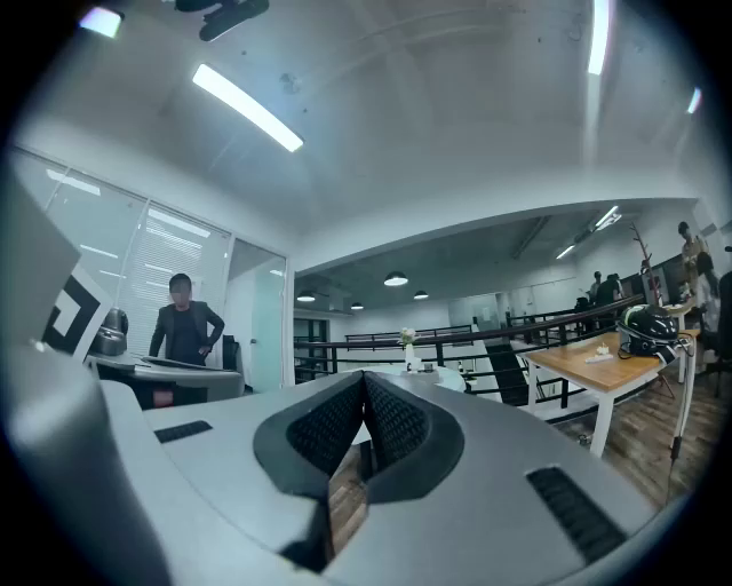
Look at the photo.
which is nearer, pixel <293, 197> or pixel <390, 316>
Answer in a sentence. -> Pixel <293, 197> is closer.
Is the separation between pixel <229, 253> and the camera under 100 centimetres? (yes/no) -> no
What is the depth value of pixel <493, 175>? Tell me briefly. -> Roughly 151 centimetres from the viewpoint.
Say how far pixel <494, 290> is from pixel <494, 190>. Answer in a sentence. -> That's roughly 483 centimetres.
